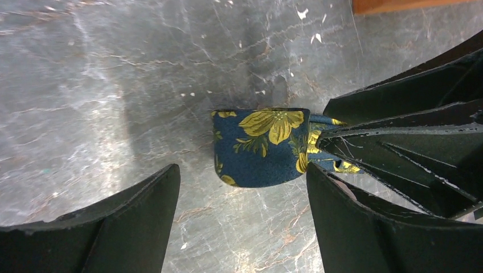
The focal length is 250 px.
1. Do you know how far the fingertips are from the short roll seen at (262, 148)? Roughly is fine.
0.02 metres.
